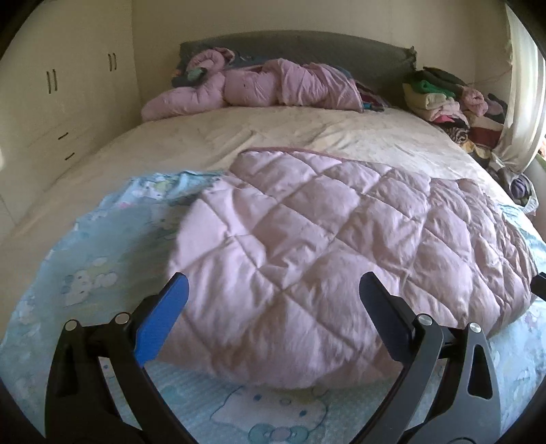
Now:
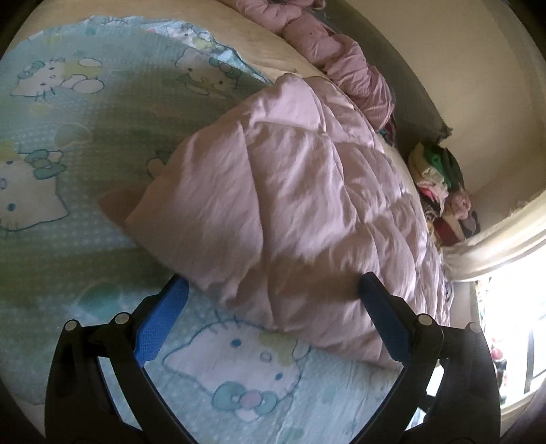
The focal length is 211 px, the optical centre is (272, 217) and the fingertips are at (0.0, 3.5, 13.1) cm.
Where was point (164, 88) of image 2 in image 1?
[152, 252]
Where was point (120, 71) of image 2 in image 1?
[121, 256]
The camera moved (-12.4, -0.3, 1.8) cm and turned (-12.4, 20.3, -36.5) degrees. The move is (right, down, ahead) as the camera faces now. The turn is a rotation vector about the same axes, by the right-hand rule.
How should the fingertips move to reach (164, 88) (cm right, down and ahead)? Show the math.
Match in image 1: (152, 252)
Lens distortion: noticeable, but triangulation still works here
With the camera's turn undone = (152, 252) rotated by (12.4, -20.3, 36.5) degrees = (40, 75)
Shift in x = 40 - 164 = -124 px
Pixels from centre = 40 - 272 = -232 px
Depth = (focal length * move right - pixels from centre * move ahead) / shift = (211 * (-12.4) - (-232) * 1.8) / (-124) = (-2616.4 - (-417.6)) / (-124) = -2198.8 / (-124) = 17.7 cm
Right of the camera ~ -11.9 cm
Down from the camera ~ -14.2 cm
From the fingertips = (right, down, depth) - fingertips = (-11.9, -14.2, 17.7) - (0.0, 3.5, 13.1) = (-11.9, -17.7, 4.6) cm
Between the fingers? no
